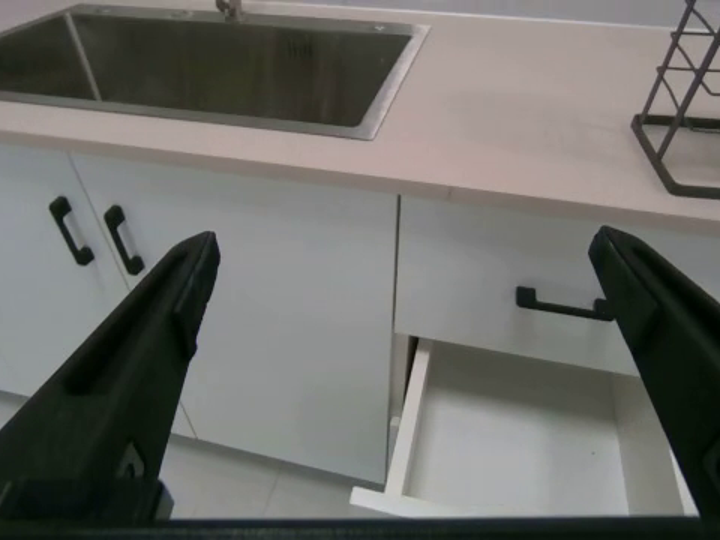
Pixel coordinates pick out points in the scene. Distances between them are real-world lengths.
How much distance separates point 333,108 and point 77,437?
0.873m

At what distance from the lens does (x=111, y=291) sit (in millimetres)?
718

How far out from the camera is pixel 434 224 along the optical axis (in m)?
0.503

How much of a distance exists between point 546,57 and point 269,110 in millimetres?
494

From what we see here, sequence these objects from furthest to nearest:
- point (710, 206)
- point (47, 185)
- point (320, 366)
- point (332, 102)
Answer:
point (332, 102) > point (320, 366) > point (47, 185) > point (710, 206)

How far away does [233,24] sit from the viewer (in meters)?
0.860

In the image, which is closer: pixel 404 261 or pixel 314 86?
pixel 404 261

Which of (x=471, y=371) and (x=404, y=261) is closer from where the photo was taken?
(x=404, y=261)

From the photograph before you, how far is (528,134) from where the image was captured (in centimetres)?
53.7

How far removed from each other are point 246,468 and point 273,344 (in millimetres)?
448

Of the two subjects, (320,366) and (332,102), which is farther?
(332,102)

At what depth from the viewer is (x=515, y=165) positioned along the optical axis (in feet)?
1.581

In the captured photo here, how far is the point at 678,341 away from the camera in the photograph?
0.095 meters

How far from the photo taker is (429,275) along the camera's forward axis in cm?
55.2

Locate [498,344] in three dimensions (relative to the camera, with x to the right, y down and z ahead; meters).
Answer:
(0.168, 0.091, 0.594)

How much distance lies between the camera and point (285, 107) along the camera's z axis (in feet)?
3.023

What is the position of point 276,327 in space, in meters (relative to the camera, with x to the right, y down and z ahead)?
(-0.115, 0.080, 0.677)

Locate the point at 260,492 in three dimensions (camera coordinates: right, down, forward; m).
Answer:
(-0.199, 0.444, 0.975)

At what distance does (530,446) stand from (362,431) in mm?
261

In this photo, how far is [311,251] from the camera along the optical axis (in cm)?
56.9

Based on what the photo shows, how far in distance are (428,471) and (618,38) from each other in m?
0.756

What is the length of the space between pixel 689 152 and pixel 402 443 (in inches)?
17.21

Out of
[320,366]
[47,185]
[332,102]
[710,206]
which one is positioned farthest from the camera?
[332,102]
